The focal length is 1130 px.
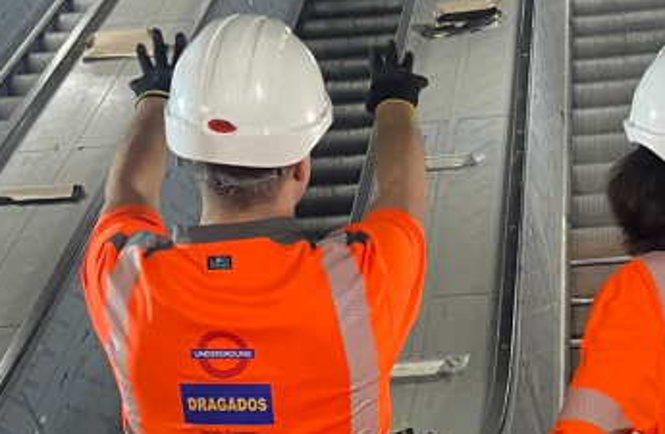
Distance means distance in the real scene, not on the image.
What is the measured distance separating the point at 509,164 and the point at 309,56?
12.8 ft

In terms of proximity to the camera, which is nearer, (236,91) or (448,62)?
(236,91)

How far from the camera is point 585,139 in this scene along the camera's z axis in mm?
7667

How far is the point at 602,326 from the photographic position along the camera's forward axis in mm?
2156

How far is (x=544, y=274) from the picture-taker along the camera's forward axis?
614cm

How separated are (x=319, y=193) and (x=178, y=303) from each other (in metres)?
5.52

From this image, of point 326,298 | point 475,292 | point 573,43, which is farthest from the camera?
point 573,43

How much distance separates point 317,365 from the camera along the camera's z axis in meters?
2.04

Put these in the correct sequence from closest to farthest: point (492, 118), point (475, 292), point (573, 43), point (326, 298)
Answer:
point (326, 298)
point (475, 292)
point (492, 118)
point (573, 43)

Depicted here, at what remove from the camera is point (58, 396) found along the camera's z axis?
5909mm

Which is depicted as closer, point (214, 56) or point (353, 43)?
point (214, 56)

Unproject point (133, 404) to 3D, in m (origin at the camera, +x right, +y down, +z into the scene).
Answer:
(-0.36, 0.34, 2.17)

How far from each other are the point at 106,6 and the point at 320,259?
7322 millimetres

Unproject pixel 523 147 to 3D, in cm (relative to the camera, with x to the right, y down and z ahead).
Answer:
(106, -39, 622)

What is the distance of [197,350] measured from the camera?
2079 millimetres

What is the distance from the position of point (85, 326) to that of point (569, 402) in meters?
4.47

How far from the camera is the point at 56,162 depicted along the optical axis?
7.25m

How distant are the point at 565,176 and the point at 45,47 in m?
4.39

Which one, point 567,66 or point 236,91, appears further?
point 567,66

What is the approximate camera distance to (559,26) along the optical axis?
8453 millimetres

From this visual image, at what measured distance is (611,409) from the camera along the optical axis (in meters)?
2.11

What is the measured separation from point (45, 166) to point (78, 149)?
0.23 metres

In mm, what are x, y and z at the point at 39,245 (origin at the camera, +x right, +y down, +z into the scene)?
(-1560, 153, 6490)
